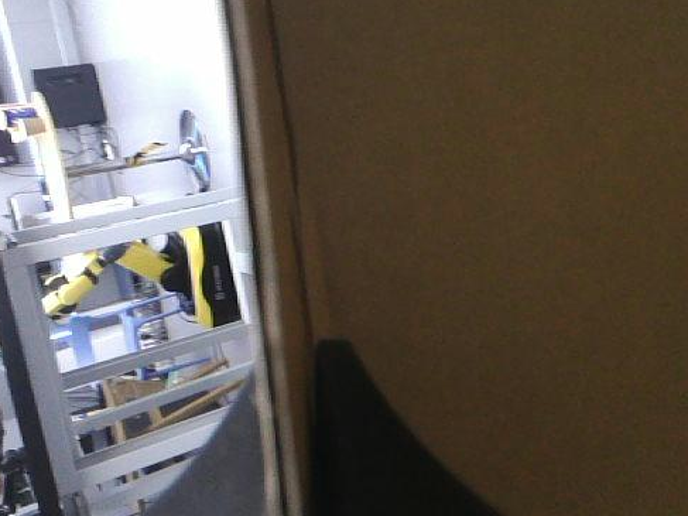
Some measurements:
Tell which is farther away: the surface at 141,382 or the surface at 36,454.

The surface at 141,382

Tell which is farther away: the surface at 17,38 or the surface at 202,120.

The surface at 17,38

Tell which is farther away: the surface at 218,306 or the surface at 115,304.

The surface at 115,304

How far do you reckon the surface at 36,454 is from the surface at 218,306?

1.79 meters

